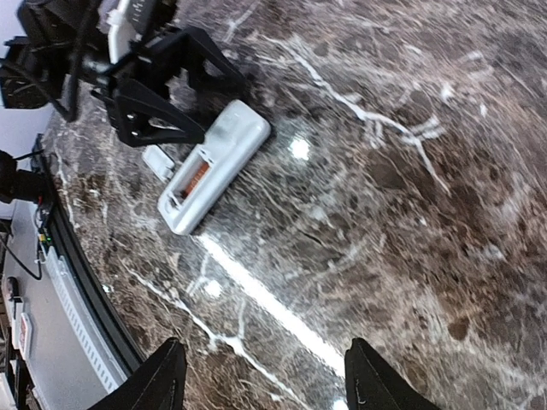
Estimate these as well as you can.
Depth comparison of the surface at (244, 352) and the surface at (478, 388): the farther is the surface at (244, 352).
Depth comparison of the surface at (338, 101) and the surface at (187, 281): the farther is the surface at (187, 281).
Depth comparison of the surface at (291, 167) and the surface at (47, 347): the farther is the surface at (47, 347).
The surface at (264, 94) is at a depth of 25.6 centimetres.
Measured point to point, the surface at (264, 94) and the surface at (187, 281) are 19.0 centimetres apart.
